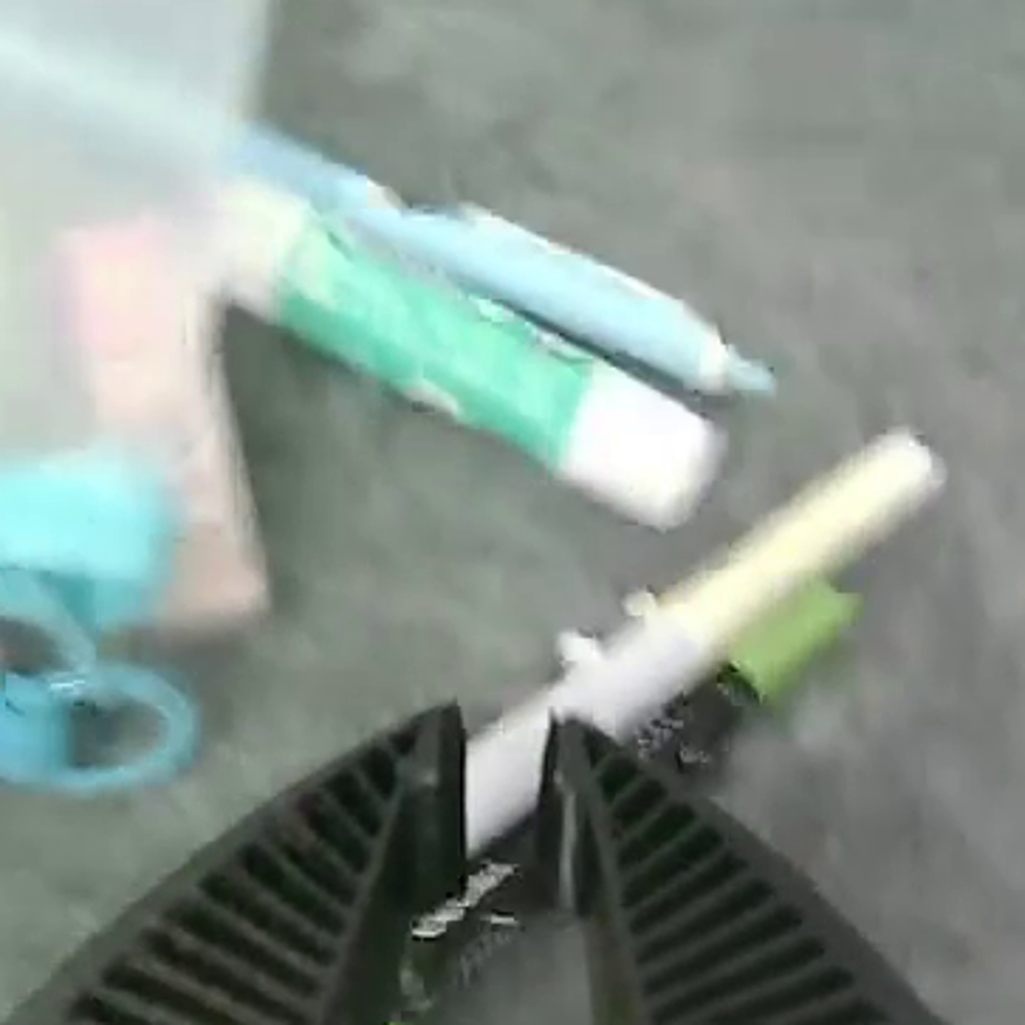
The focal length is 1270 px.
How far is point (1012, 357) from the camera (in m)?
0.25
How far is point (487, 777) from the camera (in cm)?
18.2
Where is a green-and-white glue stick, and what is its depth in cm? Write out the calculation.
Pixel: (450, 348)
Edges: (428, 405), (483, 300)
Size in the image = √((483 − 428)² + (405 − 300)²) = 119 px
Real size ≈ 1.8 cm
Depth = focal length × real size / size in the image = 1270 × 1.8 / 119 = 19.2 cm
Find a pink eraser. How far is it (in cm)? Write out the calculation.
Pixel: (136, 300)
Edges: (111, 435), (231, 411)
Size in the image = √((231 − 111)² + (435 − 411)²) = 122 px
Real size ≈ 1.7 cm
Depth = focal length × real size / size in the image = 1270 × 1.7 / 122 = 17.7 cm
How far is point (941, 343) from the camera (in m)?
0.24
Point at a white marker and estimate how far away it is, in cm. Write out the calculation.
Pixel: (876, 489)
Edges: (658, 597), (713, 668)
Size in the image = √((713 − 658)² + (668 − 597)²) = 90 px
Real size ≈ 1.4 cm
Depth = focal length × real size / size in the image = 1270 × 1.4 / 90 = 19.8 cm
